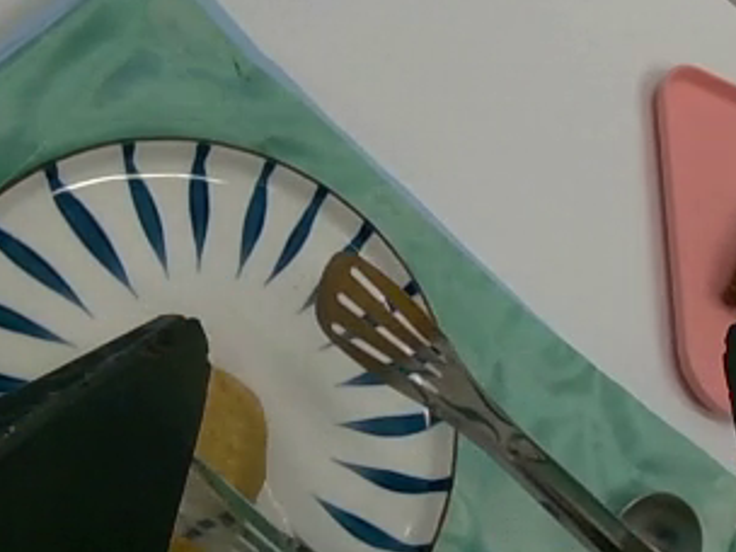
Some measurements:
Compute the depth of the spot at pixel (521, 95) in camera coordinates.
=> Roughly 19.5 in
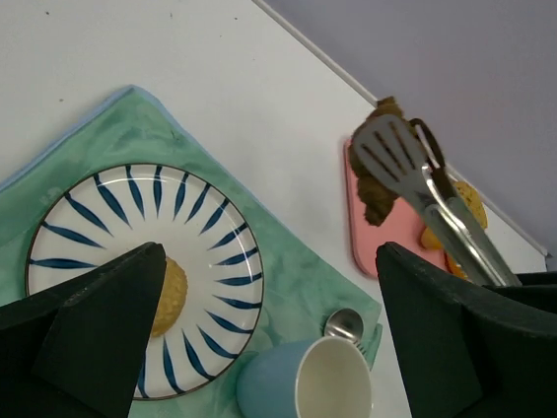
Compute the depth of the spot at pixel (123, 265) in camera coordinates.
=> Roughly 4.5 in
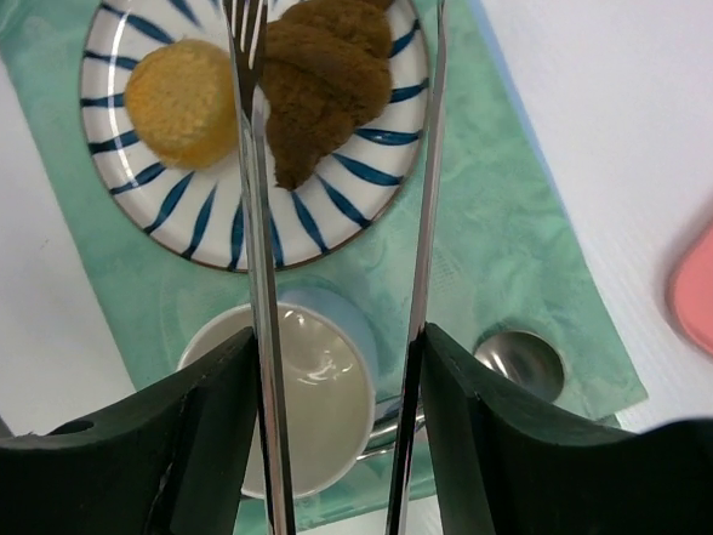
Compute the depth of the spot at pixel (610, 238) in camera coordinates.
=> Roughly 10.6 in
